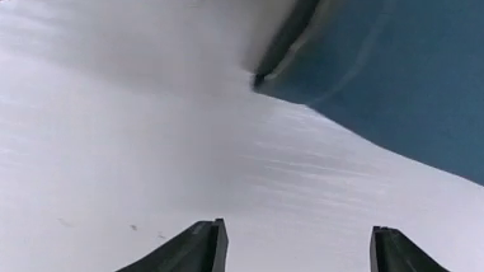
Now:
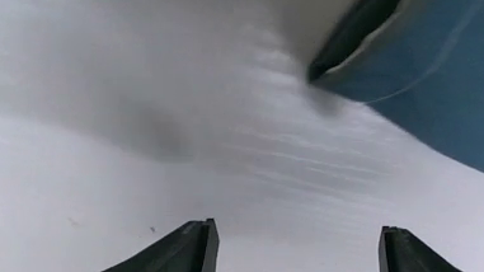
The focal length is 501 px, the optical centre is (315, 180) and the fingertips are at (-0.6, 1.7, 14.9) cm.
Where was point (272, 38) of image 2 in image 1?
[224, 49]
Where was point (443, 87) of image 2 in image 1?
[369, 88]
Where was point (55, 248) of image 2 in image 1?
[51, 248]
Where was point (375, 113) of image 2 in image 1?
[318, 114]
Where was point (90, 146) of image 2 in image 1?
[78, 150]
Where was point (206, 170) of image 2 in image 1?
[181, 171]
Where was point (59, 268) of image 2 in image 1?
[54, 268]
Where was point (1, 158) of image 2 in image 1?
out of view
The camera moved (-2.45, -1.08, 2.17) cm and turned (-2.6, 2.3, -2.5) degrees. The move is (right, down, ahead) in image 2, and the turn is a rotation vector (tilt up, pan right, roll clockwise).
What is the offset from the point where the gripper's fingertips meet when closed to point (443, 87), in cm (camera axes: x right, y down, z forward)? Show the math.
Same point in image 1: (369, 88)
Lens distortion: small
Corrected for the turn = (369, 88) rotated by (2.6, -2.3, 2.5) degrees = (354, 67)
Shift in x = 354 - 443 = -89 px
Pixels from centre = 354 - 315 = 39 px
Depth = (focal length * move right - pixels from centre * move ahead) / shift = (501 * (-2.45) - 39 * 2.17) / (-89) = (-1227.45 - 84.63) / (-89) = -1312.08 / (-89) = 14.7 cm
Right of the camera = (x - centre x) * depth / focal length = (443 - 315) * 14.7 / 501 = 3.8 cm
Down from the camera = (y - centre y) * depth / focal length = (87 - 180) * 14.7 / 501 = -2.7 cm
Offset = (right, down, depth) - fingertips = (3.8, -2.7, 14.7) - (-0.6, 1.7, 14.9) = (4.4, -4.4, -0.2) cm
Would closing now pinch that exact spot? no
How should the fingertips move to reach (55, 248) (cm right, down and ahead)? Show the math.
Same point in image 1: (51, 248)
Lens distortion: small
Corrected for the turn = (51, 248) rotated by (2.6, -2.3, 2.5) degrees = (24, 214)
Shift in y = 214 - 248 = -34 px
Pixels from centre = 214 - 180 = 34 px
Depth = (focal length * move down - pixels from centre * move ahead) / shift = (501 * (-1.08) - 34 * 2.17) / (-34) = (-541.08 - 73.78) / (-34) = -614.86 / (-34) = 18.1 cm
Right of the camera = (x - centre x) * depth / focal length = (55 - 315) * 18.1 / 501 = -9.4 cm
Down from the camera = (y - centre y) * depth / focal length = (248 - 180) * 18.1 / 501 = 2.5 cm
Offset = (right, down, depth) - fingertips = (-9.4, 2.5, 18.1) - (-0.6, 1.7, 14.9) = (-8.8, 0.8, 3.2) cm
Would closing now pinch that exact spot? no
